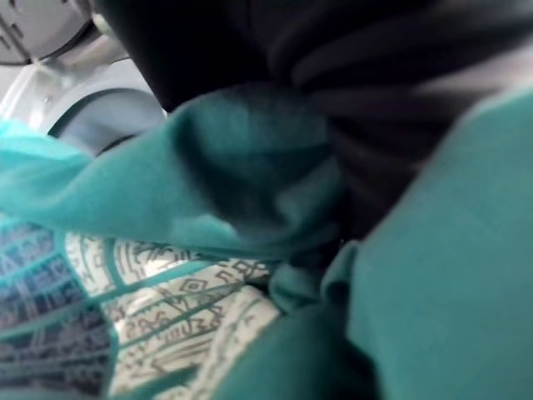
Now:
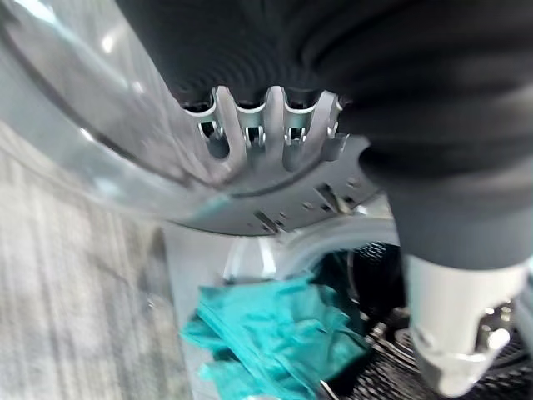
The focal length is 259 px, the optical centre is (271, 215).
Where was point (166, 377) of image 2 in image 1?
out of view
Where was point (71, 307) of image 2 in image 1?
out of view
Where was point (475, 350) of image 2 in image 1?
moved
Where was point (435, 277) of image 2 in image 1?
moved
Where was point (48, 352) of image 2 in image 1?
out of view
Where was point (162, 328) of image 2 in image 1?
out of view
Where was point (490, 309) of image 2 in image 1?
moved
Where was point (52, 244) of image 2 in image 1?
out of view
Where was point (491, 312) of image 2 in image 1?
moved
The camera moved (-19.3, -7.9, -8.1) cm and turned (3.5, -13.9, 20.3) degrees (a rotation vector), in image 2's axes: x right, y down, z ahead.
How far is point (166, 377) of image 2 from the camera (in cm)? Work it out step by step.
In image 1: out of view, so can't triangulate
Estimated depth ≈ 51.2 cm
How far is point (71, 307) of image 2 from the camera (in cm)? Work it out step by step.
In image 1: out of view, so can't triangulate
Estimated depth ≈ 42.5 cm
